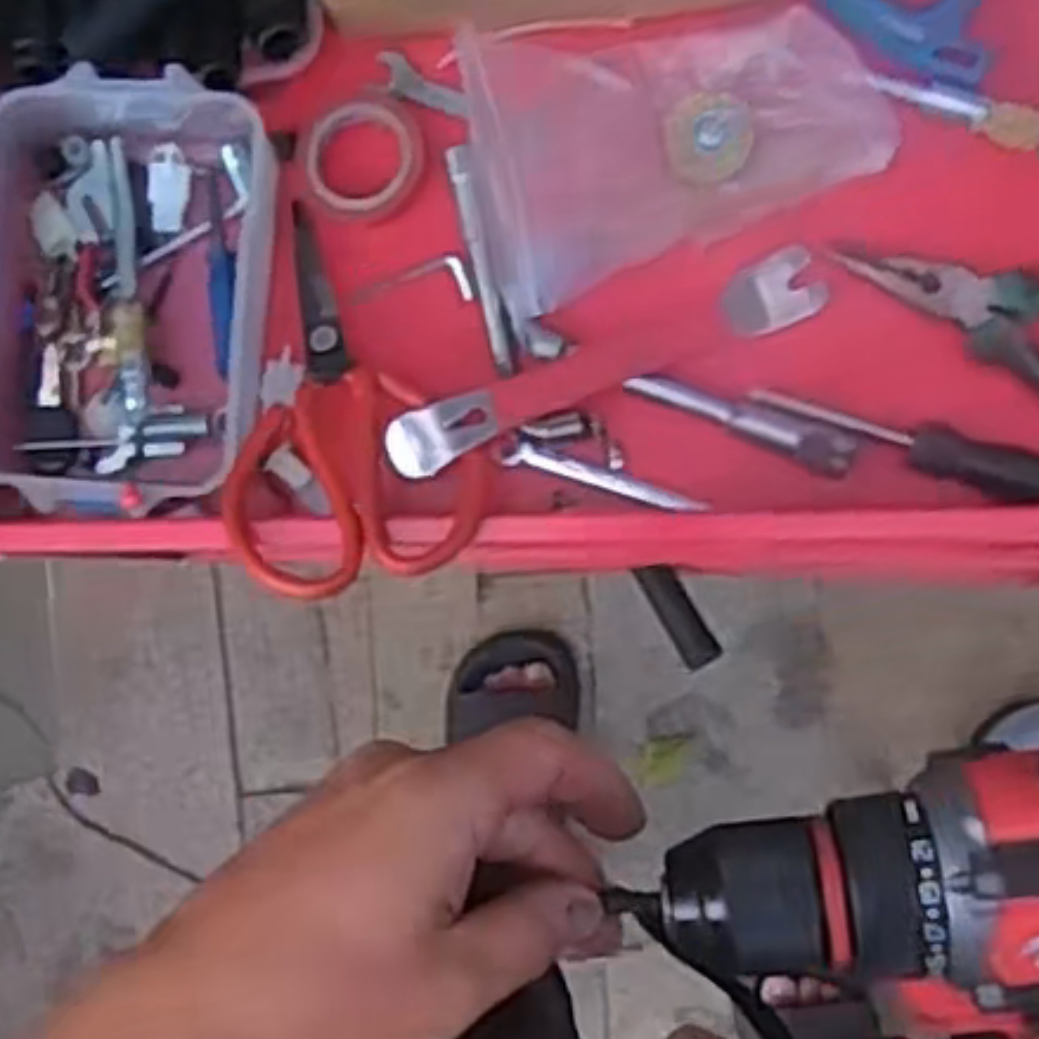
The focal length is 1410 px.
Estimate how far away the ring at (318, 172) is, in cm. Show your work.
Edge pixels: (298, 158), (425, 158)
Real size ≈ 5.7 cm
Apparent size = 425 - 298 = 127 px
Distance from the camera = focal length × real size / apparent size = 1410 × 5.7 / 127 = 63.3 cm
